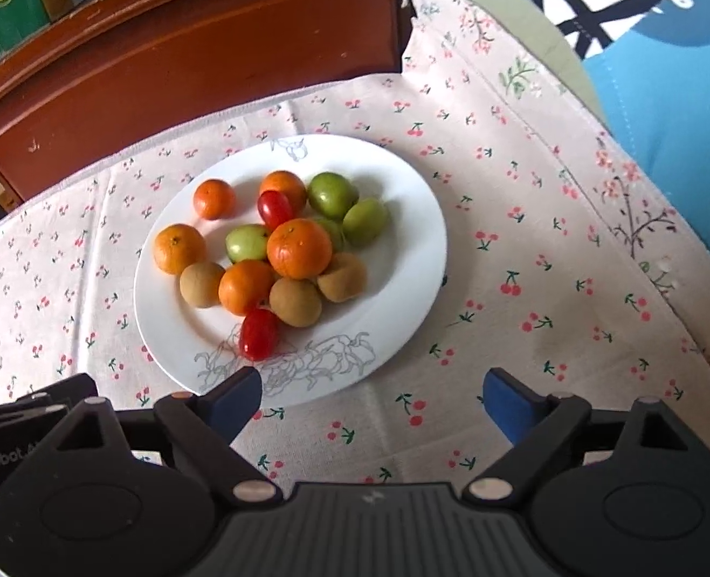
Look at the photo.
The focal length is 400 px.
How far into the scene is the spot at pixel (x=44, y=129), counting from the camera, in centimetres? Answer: approx. 27.2 cm
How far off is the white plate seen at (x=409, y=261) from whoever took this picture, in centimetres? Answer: approx. 22.7 cm
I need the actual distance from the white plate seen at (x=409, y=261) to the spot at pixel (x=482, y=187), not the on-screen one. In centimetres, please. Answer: approx. 8.8 cm
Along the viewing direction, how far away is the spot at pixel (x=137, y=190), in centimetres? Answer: approx. 31.1 cm
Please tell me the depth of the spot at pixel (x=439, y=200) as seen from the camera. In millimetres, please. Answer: approx. 263 mm
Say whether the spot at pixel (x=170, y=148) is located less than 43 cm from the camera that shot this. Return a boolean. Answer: true
